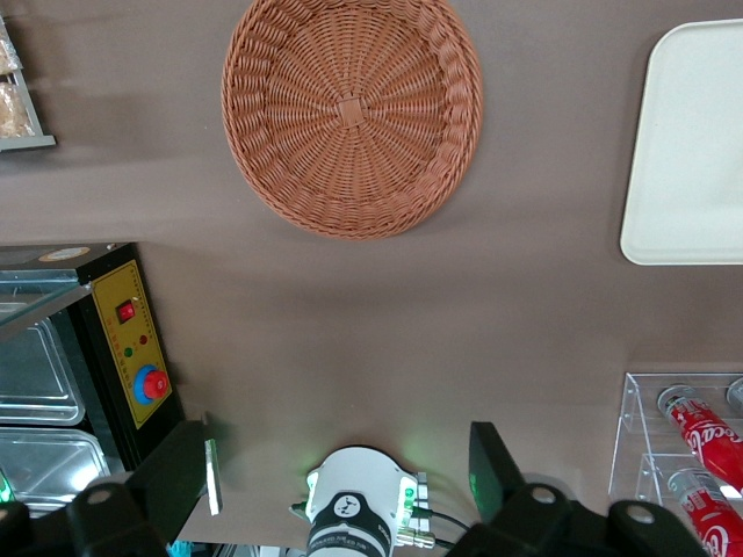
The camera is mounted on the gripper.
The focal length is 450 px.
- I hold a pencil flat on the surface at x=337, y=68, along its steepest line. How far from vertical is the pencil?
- Around 89°.
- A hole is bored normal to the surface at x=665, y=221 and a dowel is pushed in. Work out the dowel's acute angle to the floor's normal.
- Around 0°.
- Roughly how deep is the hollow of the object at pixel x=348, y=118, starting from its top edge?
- Around 46 mm.
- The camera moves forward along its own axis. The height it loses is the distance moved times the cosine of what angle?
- Around 23°.
